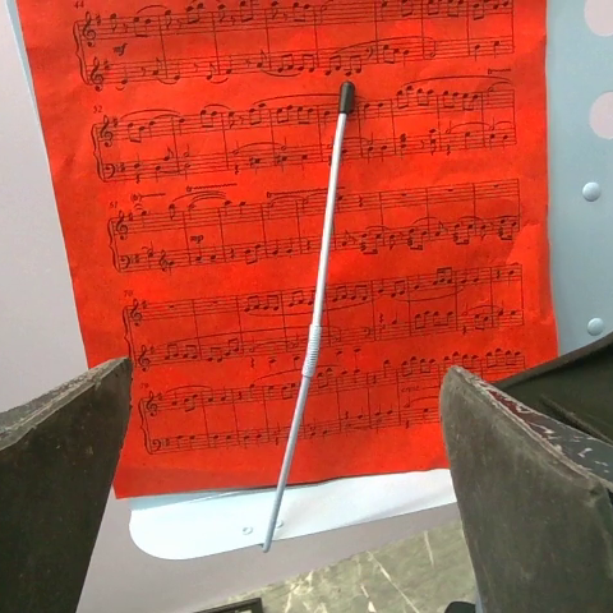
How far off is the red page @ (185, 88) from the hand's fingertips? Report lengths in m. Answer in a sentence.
The distance from the fingertips to the red page @ (185, 88) is 0.139 m.

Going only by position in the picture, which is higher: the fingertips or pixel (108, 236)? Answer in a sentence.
In the picture, pixel (108, 236) appears higher than the fingertips.

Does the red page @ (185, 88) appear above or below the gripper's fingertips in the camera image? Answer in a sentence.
In the camera image, the red page @ (185, 88) is above the gripper's fingertips.

